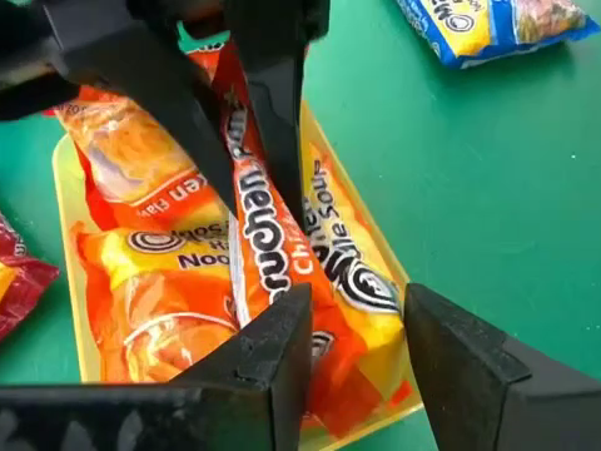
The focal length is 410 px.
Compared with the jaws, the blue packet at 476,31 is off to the right.
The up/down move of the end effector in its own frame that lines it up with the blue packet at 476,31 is 9 cm up.
